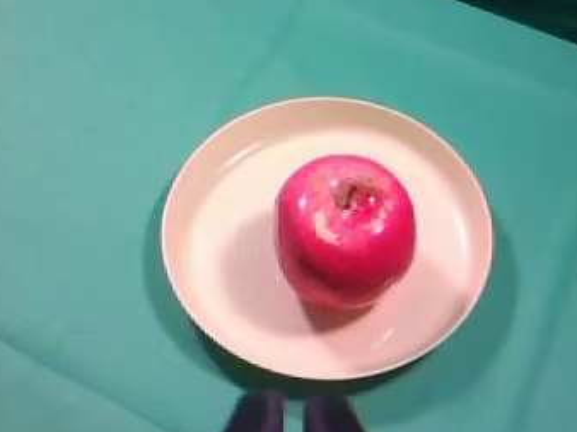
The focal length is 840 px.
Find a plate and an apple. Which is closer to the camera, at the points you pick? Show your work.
Plate: pixel (226, 275), depth ≈ 47.6 cm
Apple: pixel (347, 227), depth ≈ 41.2 cm
Comparison: 41.2 < 47.6
Closer to the camera: apple
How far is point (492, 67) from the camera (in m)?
0.561
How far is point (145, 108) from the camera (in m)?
0.547
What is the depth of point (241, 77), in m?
0.560
